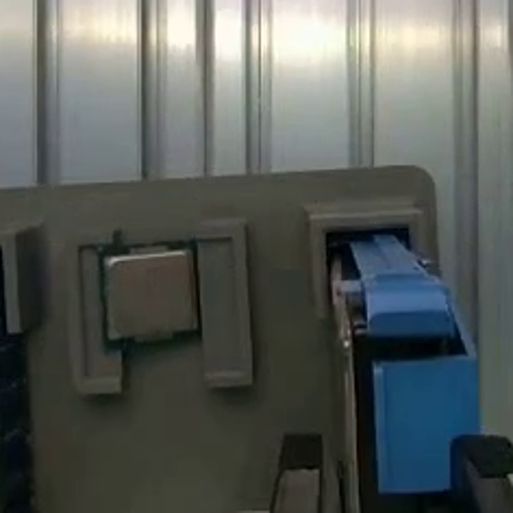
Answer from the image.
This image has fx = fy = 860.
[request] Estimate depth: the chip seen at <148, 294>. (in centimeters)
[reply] 31.0 cm.
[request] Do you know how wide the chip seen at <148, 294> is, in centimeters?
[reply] It's about 3.3 cm across.
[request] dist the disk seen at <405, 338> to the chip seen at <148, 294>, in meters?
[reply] My estimate is 0.161 m.
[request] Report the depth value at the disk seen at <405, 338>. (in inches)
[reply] It's roughly 6.8 in from the lens.
